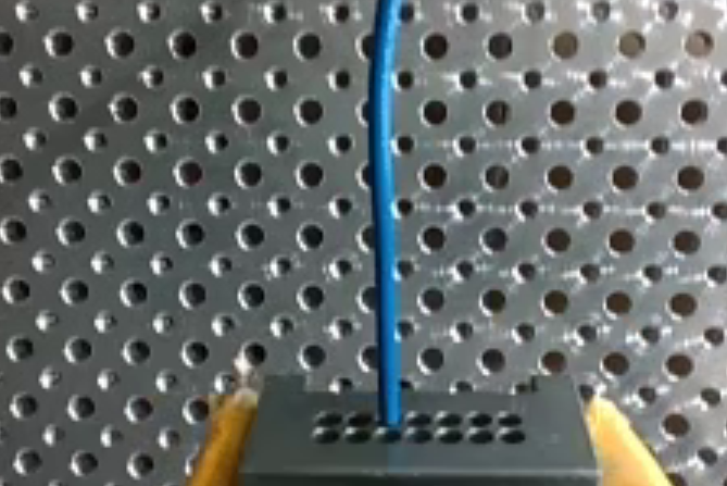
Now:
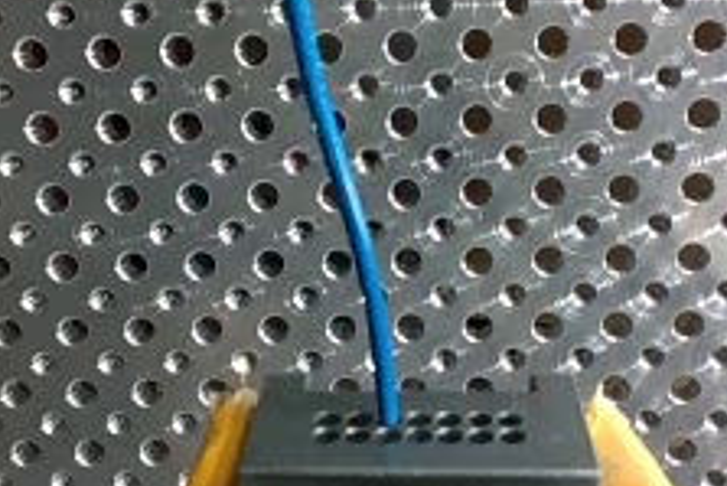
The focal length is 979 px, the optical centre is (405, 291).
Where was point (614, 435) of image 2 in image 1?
on the gripper
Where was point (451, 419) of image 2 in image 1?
on the gripper
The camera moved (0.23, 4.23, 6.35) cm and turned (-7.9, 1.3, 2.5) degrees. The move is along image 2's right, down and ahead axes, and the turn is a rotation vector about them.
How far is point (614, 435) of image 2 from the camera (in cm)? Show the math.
In image 1: it moves with the camera, so can't triangulate
Estimated depth ~ 12.5 cm
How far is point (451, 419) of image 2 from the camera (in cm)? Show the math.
In image 1: it moves with the camera, so can't triangulate
Estimated depth ~ 11.9 cm
